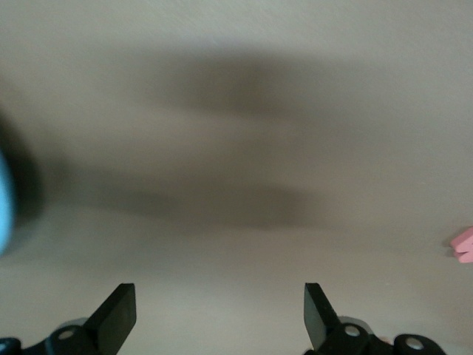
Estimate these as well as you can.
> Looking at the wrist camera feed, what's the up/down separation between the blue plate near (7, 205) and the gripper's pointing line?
Up: 4.3cm.
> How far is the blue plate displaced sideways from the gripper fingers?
Left: 14.8cm.
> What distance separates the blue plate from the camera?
19.5cm.
